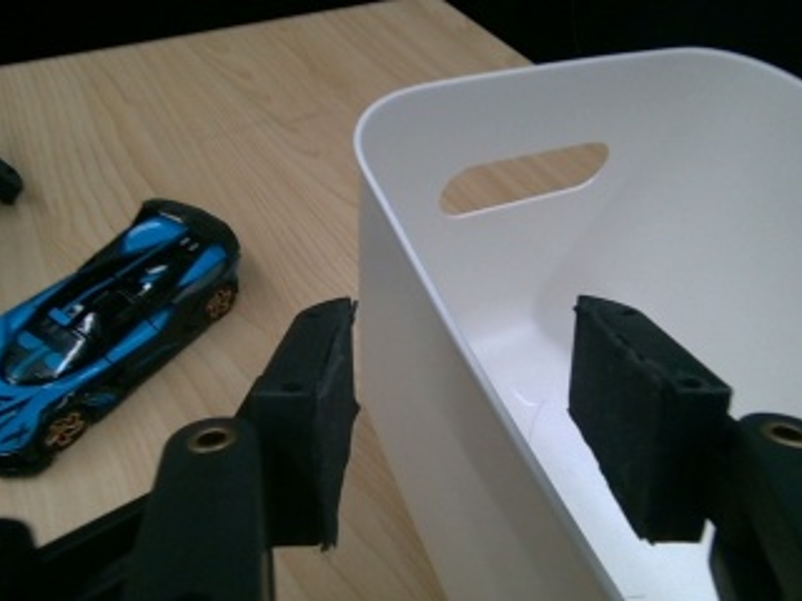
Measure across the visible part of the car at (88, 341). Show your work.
Physical size: about 6.3 cm
Edges: (44, 290), (129, 389)
Size in the image = sqrt((129 - 44)^2 + (389 - 290)^2) = 130 px
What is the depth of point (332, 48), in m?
0.491
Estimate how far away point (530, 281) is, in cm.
29.0
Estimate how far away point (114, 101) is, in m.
0.407
